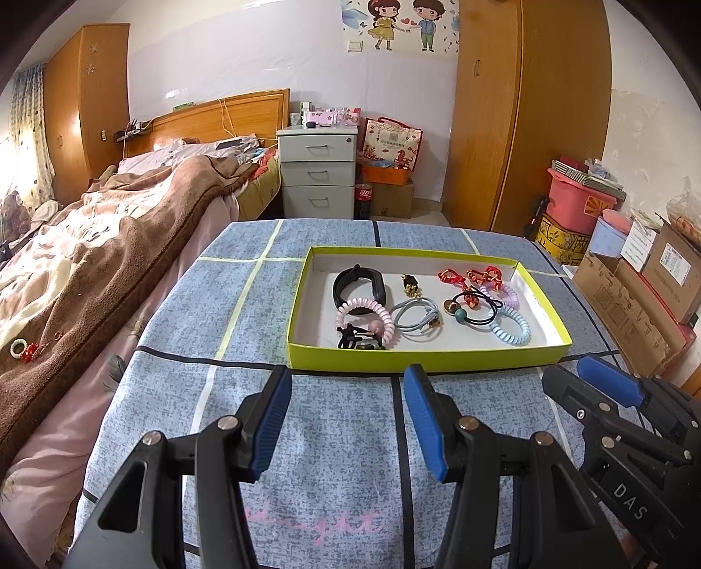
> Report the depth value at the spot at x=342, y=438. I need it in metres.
Maybe 0.18 metres.
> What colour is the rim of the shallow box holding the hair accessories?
The rim of the box is yellow-green.
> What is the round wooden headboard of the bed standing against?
The headboard isn't round; it's roughly rectangular, against the wall.
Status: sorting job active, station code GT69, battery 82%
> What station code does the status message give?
The station code is GT69.
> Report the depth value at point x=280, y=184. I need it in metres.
Its depth is about 1.27 metres.
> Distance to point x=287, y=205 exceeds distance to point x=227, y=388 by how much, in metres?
Just about 1.17 metres.
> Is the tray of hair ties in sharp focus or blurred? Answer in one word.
Sharp
